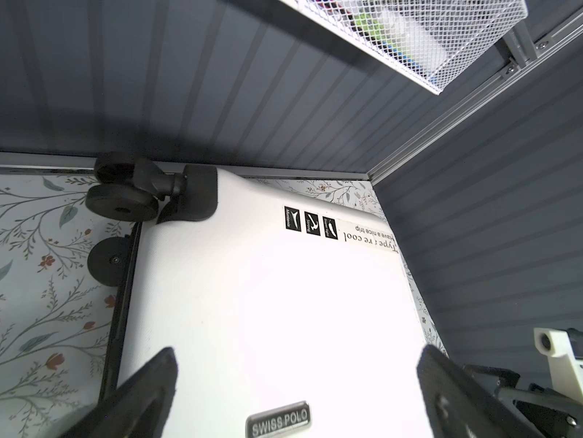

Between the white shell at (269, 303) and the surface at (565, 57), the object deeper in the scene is the surface at (565, 57).
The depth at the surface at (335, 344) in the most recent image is 24.2 centimeters.
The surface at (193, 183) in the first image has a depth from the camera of 23.8 centimeters.
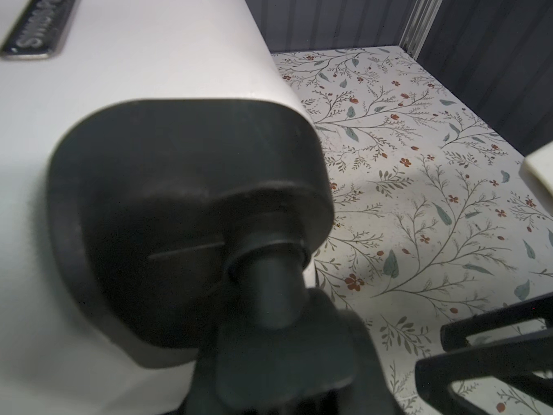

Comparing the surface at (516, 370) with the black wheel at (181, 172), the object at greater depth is the surface at (516, 370).
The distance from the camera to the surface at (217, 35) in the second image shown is 11.9 centimeters.
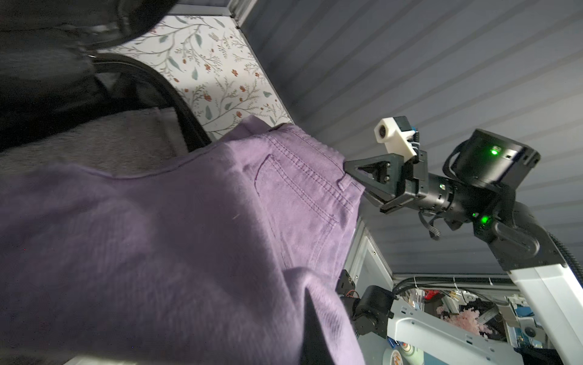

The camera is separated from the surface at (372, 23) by 46.4 centimeters.
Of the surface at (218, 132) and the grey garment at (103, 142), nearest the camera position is the grey garment at (103, 142).
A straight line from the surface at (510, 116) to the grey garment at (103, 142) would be 70.3 centimeters long.
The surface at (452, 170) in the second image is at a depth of 39.5 centimeters.
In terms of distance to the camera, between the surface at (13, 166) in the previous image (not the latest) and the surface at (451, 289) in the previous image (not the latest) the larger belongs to the surface at (451, 289) in the previous image (not the latest).
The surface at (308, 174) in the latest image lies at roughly 27.5 centimeters from the camera.
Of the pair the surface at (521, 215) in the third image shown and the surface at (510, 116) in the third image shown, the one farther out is the surface at (510, 116) in the third image shown.
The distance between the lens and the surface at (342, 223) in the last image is 25.8 centimeters.
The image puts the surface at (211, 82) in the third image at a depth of 45.4 centimeters.
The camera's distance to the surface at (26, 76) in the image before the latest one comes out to 8.7 centimeters.
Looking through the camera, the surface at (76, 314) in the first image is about 31.2 centimeters away.
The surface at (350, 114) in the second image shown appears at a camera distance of 45.6 centimeters.
